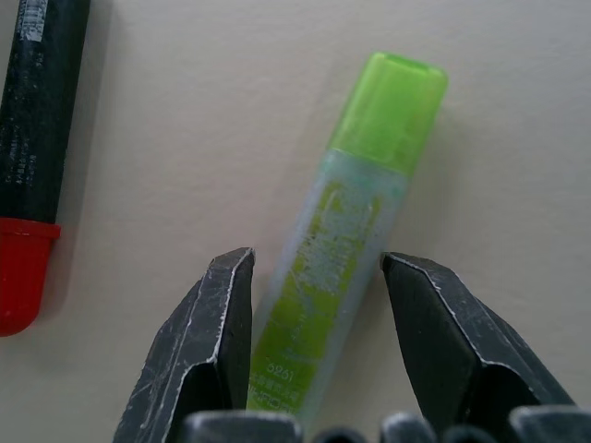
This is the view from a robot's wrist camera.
The camera depth at the spot at [174, 53] is 12.2 centimeters.
Of the two, the spot at [495, 362] and the highlighter @ [343, 238], the farther is the highlighter @ [343, 238].
The depth of the spot at [58, 216] is 11.7 centimeters.
The distance between the lens and the spot at [315, 296] is 9.5 centimeters.
The estimated distance from the spot at [58, 216] to the highlighter @ [343, 238] is 9.2 centimeters.
The camera sees the spot at [314, 65] at a depth of 11.6 centimeters.
